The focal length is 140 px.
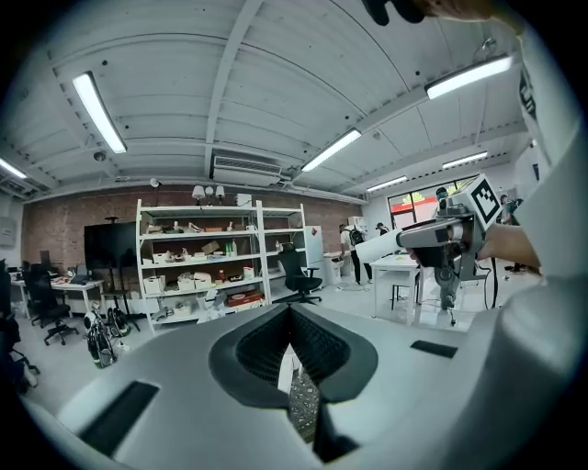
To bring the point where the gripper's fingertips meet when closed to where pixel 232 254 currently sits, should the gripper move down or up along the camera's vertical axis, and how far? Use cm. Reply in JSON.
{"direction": "down", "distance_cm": 28.1}

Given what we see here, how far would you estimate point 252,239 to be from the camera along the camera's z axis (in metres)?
2.92

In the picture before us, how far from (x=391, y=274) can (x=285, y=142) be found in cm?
267.5

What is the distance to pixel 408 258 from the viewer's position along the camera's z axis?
1.53 metres

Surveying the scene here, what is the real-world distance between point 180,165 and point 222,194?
1234 millimetres

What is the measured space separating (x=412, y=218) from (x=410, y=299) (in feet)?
15.47

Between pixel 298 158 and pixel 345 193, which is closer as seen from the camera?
pixel 298 158

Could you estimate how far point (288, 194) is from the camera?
3613mm

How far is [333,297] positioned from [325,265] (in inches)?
38.68

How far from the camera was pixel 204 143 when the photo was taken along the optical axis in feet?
5.09

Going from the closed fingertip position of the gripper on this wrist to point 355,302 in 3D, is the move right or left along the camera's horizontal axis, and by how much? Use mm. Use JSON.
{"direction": "right", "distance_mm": 1145}

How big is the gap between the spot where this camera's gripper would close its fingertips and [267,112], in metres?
2.17

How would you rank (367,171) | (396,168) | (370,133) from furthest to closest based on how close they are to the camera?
(367,171), (396,168), (370,133)

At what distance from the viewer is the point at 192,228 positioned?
1929 millimetres

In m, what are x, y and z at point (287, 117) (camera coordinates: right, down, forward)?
(-0.053, -1.632, 1.587)

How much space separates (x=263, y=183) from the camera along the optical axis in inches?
115.31

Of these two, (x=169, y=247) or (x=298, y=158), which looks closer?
(x=169, y=247)

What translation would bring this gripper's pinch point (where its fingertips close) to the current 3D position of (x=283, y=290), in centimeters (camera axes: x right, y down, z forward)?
(-17.0, 114.8, 275.2)

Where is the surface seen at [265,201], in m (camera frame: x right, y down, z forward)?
(-0.599, -0.806, 3.241)

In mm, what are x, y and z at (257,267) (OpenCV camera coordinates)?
(-707, 696, 2860)

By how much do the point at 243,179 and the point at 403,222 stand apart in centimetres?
578.8

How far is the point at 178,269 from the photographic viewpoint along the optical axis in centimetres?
207.2

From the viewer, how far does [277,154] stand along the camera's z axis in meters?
2.42

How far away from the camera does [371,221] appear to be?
534.6cm

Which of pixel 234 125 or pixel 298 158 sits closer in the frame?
pixel 234 125

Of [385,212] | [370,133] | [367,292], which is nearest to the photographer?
[370,133]

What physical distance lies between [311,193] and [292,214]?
0.90 m
